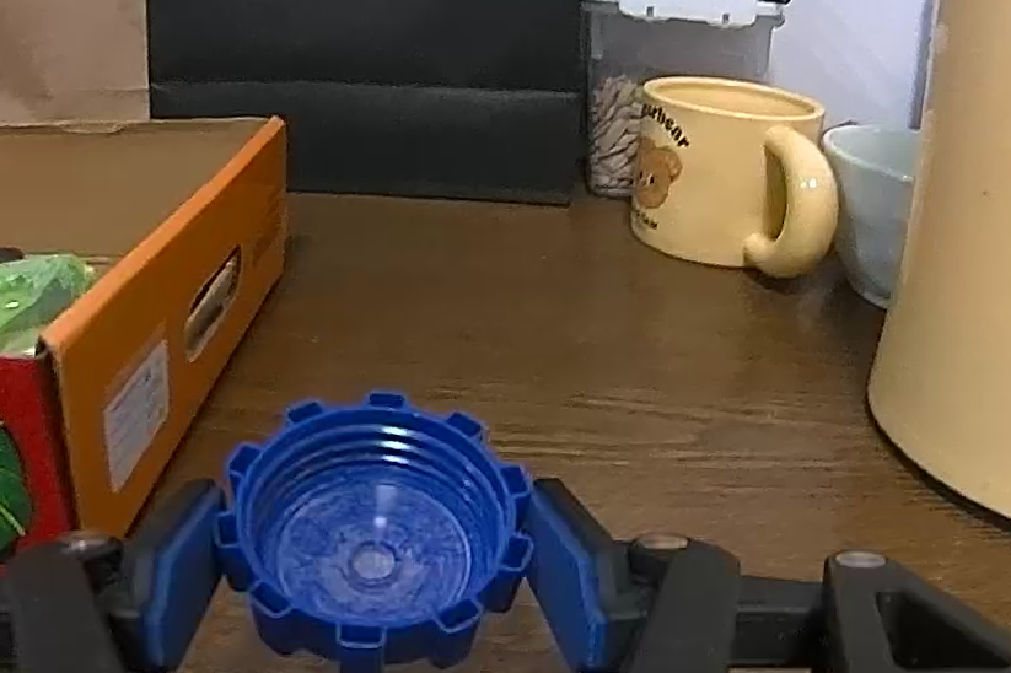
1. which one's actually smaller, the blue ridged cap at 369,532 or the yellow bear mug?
blue ridged cap
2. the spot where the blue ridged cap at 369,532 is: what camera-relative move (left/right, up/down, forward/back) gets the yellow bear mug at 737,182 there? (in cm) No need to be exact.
left 17, down 9, back 26
